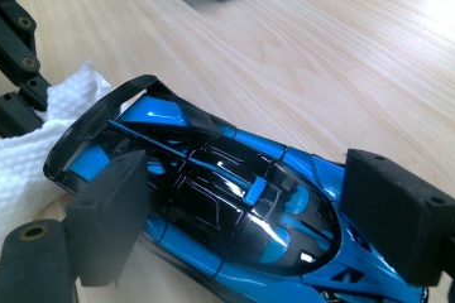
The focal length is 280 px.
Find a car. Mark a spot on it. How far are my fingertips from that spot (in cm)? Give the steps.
Where the fingertips would meet: pixel (242, 167), depth ~ 11.2 cm
Car: pixel (248, 224), depth ~ 9.5 cm
Forward = object depth - fingertip depth = 9.5 - 11.2 = -1.7 cm
Right of the fingertips ~ 0.1 cm
Down from the fingertips ~ 1.9 cm
Straight-line distance = sqrt(forward**2 + right**2 + down**2) = sqrt((-1.7)**2 + 0.1**2 + 1.9**2) = 2.6 cm
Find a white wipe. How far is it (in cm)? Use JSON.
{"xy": [4, 191], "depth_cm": 11.6}
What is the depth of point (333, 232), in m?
0.096
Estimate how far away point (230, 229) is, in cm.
9.4
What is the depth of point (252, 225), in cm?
9.5
